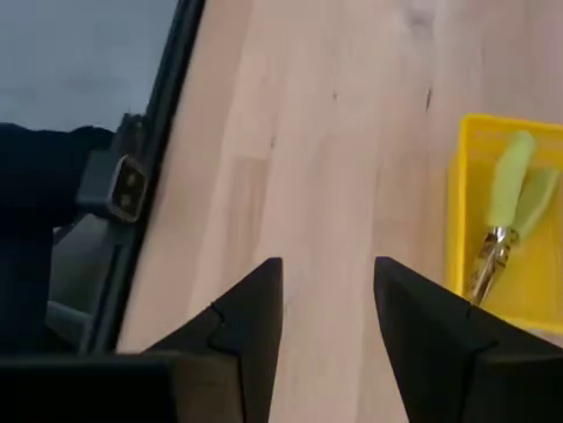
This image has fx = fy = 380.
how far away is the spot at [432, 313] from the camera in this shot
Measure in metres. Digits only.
0.071
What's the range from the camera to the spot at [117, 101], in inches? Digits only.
51.8
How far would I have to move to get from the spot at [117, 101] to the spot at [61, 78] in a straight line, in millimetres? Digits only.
247
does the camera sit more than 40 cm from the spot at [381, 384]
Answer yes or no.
no
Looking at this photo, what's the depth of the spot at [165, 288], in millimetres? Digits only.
311
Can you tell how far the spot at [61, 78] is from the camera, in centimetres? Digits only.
136.9
